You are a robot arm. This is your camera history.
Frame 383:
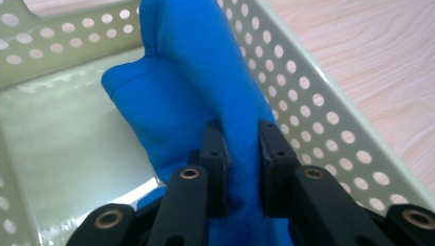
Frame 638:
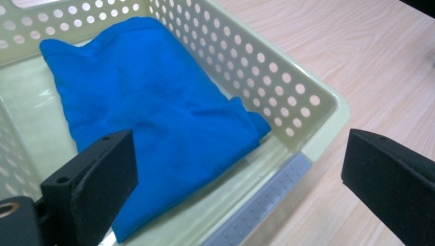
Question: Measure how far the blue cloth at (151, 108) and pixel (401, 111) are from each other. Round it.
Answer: Roughly 0.31 m in a straight line.

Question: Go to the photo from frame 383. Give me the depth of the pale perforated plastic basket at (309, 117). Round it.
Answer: It's about 0.17 m away.

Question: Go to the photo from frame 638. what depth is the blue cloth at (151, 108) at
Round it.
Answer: 0.21 m.

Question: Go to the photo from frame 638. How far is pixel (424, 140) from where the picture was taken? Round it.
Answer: Its depth is about 0.27 m.

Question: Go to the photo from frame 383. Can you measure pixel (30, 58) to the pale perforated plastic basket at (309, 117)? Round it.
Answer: Estimated: 0.22 m.

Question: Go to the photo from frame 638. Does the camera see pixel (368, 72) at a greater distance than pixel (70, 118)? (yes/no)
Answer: Yes

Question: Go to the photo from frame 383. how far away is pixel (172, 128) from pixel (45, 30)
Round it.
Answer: The distance is about 0.13 m.

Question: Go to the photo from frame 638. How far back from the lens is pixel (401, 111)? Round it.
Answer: It's roughly 0.30 m from the lens.

